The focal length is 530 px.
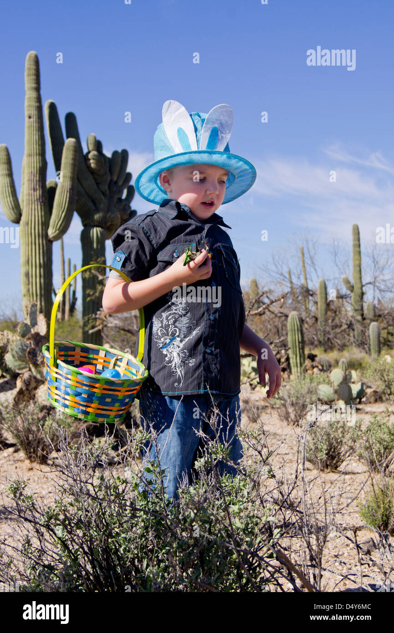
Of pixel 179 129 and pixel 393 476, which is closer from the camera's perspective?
pixel 179 129

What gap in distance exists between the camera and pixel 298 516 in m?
1.91

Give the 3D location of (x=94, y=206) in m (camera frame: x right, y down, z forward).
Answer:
(-2.22, -2.38, 11.41)

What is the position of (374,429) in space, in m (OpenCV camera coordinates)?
(1.46, 0.93, 4.37)

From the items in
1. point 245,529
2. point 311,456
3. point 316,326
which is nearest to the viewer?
point 245,529

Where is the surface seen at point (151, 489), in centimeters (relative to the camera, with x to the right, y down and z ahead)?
(-13, 52, 157)

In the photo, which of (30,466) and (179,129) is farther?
(30,466)

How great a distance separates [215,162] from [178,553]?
1.39 meters

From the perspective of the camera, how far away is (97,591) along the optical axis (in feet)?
5.16

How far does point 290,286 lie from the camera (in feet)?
56.4

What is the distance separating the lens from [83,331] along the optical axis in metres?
10.1

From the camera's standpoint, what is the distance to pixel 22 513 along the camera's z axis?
1.69 metres

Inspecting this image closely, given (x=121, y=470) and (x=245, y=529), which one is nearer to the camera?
(x=245, y=529)

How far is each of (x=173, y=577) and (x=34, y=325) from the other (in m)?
6.54

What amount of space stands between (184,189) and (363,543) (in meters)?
2.13

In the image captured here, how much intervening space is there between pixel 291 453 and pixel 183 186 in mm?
3549

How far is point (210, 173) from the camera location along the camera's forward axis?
2.07 meters

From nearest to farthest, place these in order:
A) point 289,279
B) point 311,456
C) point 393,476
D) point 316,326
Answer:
1. point 393,476
2. point 311,456
3. point 316,326
4. point 289,279

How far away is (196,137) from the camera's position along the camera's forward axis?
7.15 feet

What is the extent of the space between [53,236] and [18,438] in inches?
191

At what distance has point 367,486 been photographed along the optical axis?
3662mm

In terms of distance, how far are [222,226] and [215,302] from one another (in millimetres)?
450

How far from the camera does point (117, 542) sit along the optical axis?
162cm
